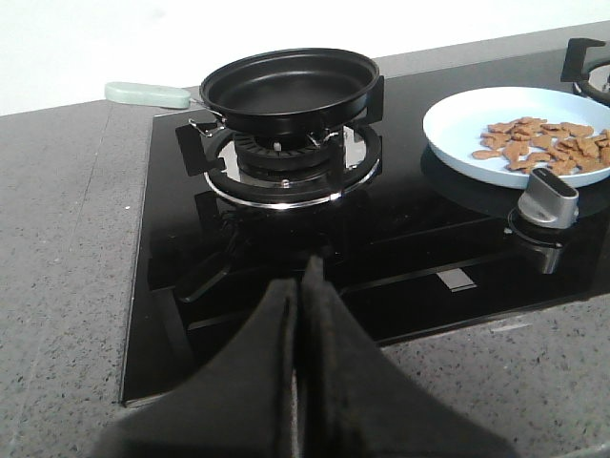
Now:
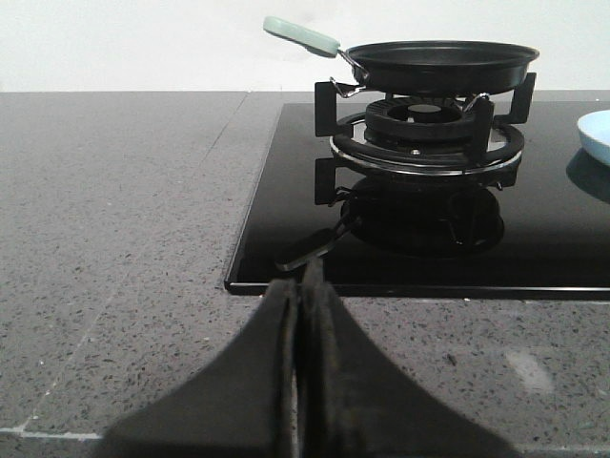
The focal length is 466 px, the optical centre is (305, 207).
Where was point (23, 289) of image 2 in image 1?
out of view
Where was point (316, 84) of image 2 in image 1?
[177, 129]
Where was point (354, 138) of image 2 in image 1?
[227, 170]
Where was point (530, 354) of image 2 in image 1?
hidden
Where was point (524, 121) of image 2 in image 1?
[380, 119]
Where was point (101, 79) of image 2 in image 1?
out of view
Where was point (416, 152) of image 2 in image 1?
[285, 182]
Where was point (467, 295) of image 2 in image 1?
hidden
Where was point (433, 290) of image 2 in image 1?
hidden
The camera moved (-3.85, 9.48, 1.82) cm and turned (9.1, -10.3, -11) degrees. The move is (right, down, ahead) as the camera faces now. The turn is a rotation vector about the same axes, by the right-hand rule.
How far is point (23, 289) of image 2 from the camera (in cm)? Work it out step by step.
In image 1: out of view, so can't triangulate
Estimated depth: about 25.8 cm
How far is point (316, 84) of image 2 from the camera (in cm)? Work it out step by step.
In image 1: (177, 129)
Lens distortion: small
Corrected for the turn = (177, 129) rotated by (-9.1, 10.3, 11) degrees = (274, 191)
Shift in y = 191 - 84 = 107 px
Pixels from centre = 191 - 207 = -16 px
Depth = (focal length * move down - pixels from centre * move ahead) / shift = (466 * 9.48 - (-16) * 1.82) / 107 = (4417.68 - (-29.12)) / 107 = 4446.8 / 107 = 41.6 cm
